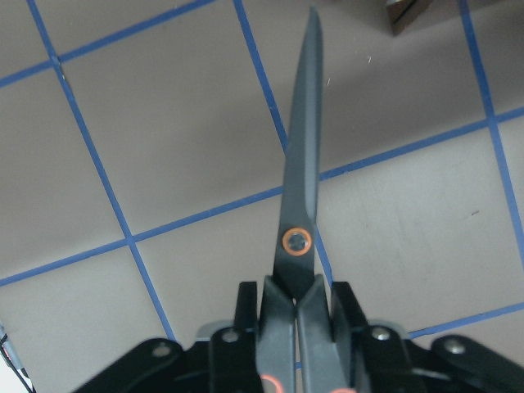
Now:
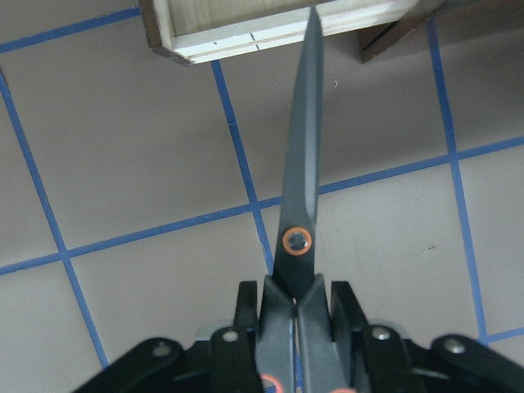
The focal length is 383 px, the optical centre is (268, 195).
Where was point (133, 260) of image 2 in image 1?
[190, 242]
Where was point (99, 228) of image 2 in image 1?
[159, 213]
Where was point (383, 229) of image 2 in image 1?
[425, 197]
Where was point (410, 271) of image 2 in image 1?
[455, 237]
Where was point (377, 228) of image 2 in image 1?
[419, 196]
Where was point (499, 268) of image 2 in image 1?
out of view
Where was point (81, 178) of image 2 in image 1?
[140, 169]
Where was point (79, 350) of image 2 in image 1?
[147, 327]
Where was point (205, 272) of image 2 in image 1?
[256, 249]
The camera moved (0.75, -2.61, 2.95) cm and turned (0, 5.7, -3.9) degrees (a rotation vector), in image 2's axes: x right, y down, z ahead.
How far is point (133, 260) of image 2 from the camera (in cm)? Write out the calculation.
Same point in image 1: (190, 242)
Lens distortion: small
With the camera's turn undone = (190, 242) rotated by (0, -5.7, 3.9) degrees = (146, 236)
Parallax in y = 236 − 260 = -24 px
Pixels from centre = 236 − 195 = 41 px
Depth = (focal length × move down − pixels from centre × move ahead) ÷ parallax = (383 × (-2.61) − 41 × 2.95) ÷ (-24) = (-999.63 − 120.95) ÷ (-24) = -1120.58 ÷ (-24) = 46.7 cm
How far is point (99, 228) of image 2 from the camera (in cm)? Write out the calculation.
Same point in image 1: (159, 213)
Lens distortion: small
With the camera's turn undone = (159, 213) rotated by (0, -5.7, 3.9) degrees = (115, 205)
Parallax in y = 205 − 228 = -23 px
Pixels from centre = 205 − 195 = 10 px
Depth = (focal length × move down − pixels from centre × move ahead) ÷ parallax = (383 × (-2.61) − 10 × 2.95) ÷ (-23) = (-999.63 − 29.5) ÷ (-23) = -1029.13 ÷ (-23) = 44.7 cm
